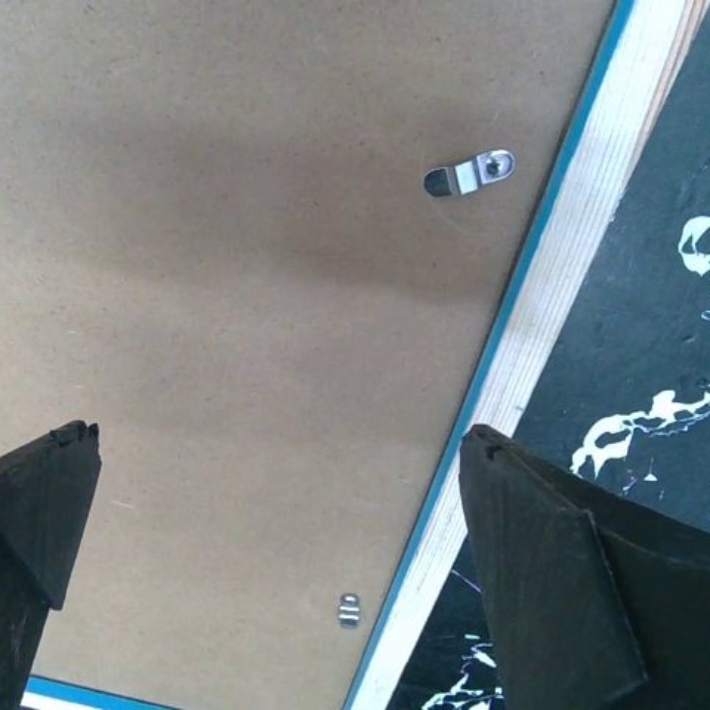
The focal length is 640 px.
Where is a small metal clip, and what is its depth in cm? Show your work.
Pixel: (447, 181)
Edge pixels: (425, 189), (514, 161)
Apparent size = sqrt((514 - 425)^2 + (189 - 161)^2) = 93 px
Actual size: about 2.4 cm
Distance from the camera = focal length * actual size / apparent size = 640 * 2.4 / 93 = 16.5 cm
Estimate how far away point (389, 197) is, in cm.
17.7
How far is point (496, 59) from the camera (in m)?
0.153
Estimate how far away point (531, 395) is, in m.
0.205
